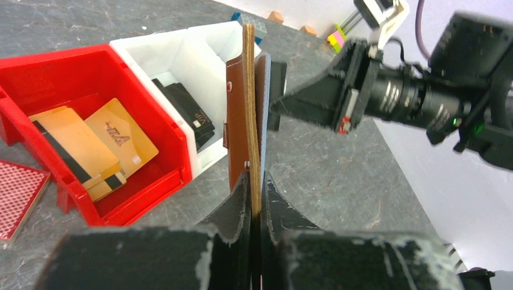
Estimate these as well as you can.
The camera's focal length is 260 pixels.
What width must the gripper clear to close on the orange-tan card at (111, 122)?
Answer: 1.7 in.
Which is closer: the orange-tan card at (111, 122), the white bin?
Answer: The orange-tan card.
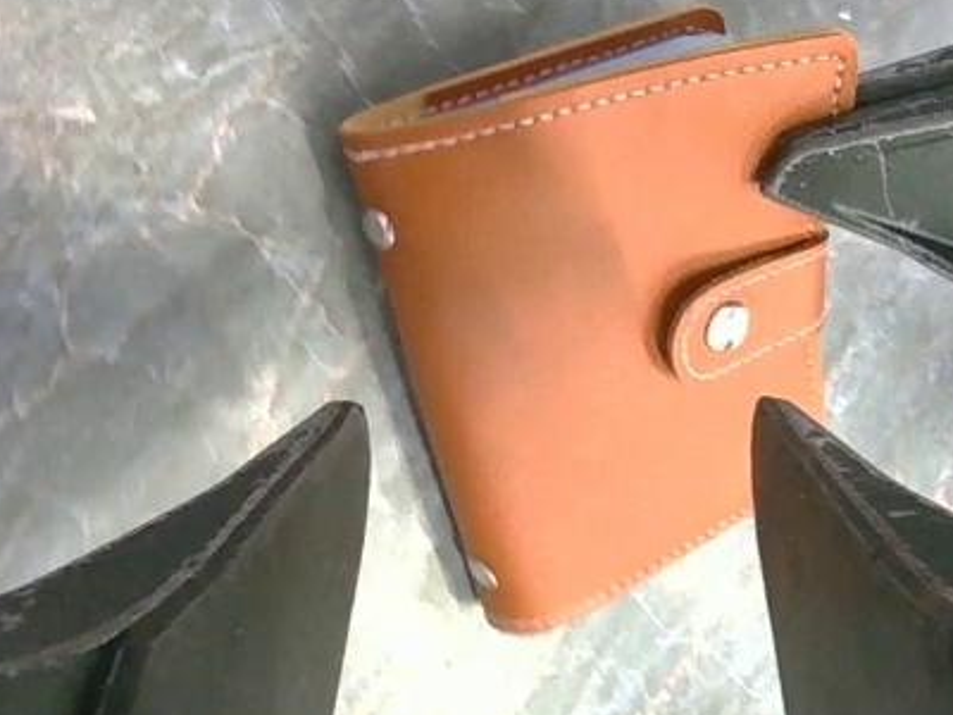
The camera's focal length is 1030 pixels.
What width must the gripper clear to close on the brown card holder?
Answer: 3.1 in.
